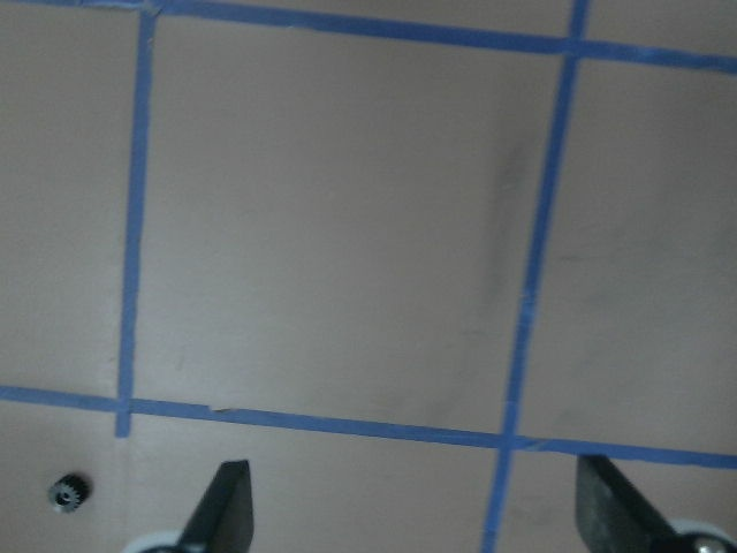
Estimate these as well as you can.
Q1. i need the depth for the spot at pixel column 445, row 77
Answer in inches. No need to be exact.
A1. Approximately 13 in.

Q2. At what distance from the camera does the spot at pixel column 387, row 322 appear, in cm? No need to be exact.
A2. Approximately 36 cm.

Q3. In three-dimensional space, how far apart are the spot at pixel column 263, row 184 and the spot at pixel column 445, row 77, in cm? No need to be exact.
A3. Approximately 13 cm.

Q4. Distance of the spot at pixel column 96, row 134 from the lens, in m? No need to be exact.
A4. Approximately 0.34 m.

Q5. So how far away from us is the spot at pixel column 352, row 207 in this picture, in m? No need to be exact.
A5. Approximately 0.34 m.

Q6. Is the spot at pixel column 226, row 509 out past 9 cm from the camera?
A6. Yes.

